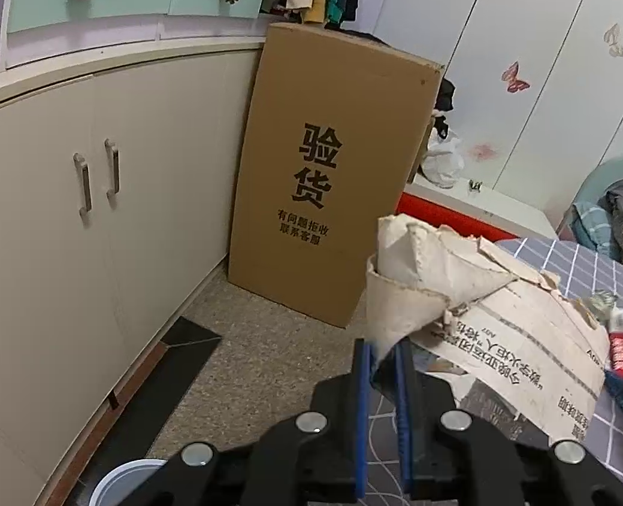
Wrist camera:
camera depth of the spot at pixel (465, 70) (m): 1.265
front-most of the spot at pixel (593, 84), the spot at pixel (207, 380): spot at pixel (207, 380)
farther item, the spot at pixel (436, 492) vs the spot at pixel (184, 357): spot at pixel (184, 357)
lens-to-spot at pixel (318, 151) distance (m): 0.908
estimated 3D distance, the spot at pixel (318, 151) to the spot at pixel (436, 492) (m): 0.900
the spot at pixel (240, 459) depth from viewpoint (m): 0.077
